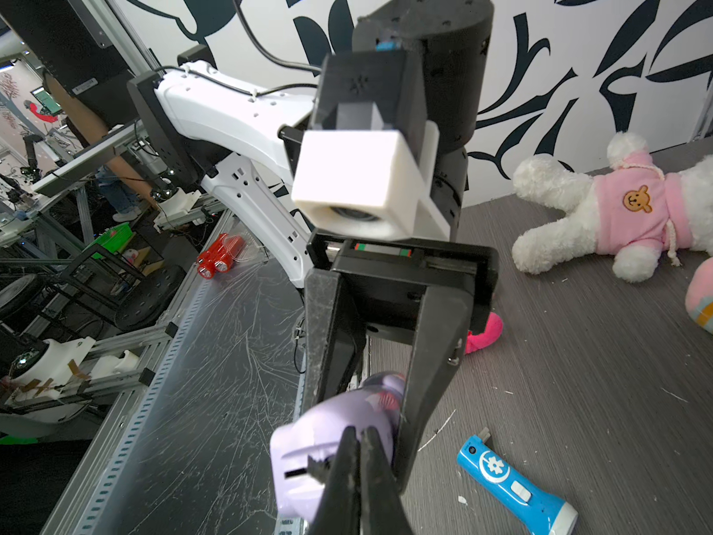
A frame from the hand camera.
the small black plug @ x=318, y=466 camera depth - 10 centimetres.
the blue flashlight @ x=511, y=487 depth value - 31 centimetres.
pixel x=379, y=311 or pixel x=160, y=433 farther away - Pixel x=160, y=433.
estimated depth of pixel x=706, y=326 - 34 centimetres.
depth of pixel x=367, y=308 - 18 centimetres.
closer to viewer pixel x=521, y=283 vs pixel x=458, y=485 - Pixel x=458, y=485.
